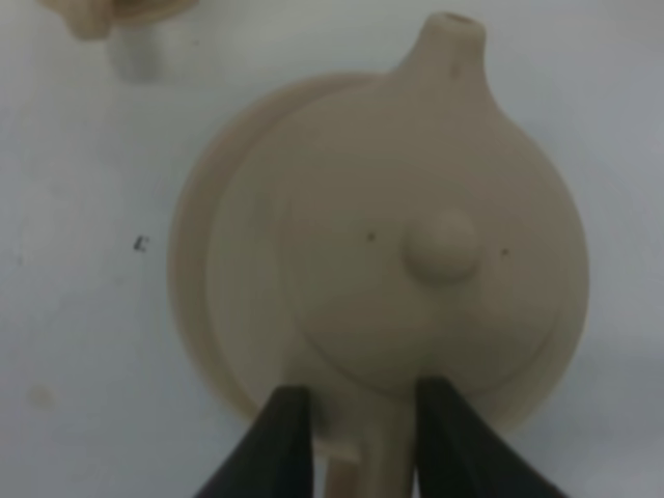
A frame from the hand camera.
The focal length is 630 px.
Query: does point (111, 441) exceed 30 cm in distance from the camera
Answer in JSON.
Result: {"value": false}
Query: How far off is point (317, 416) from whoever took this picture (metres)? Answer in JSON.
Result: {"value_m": 0.122}
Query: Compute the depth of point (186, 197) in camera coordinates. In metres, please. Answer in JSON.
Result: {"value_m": 0.171}
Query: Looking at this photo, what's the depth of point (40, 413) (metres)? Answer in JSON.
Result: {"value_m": 0.176}
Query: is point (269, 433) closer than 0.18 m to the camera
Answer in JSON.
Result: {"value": true}
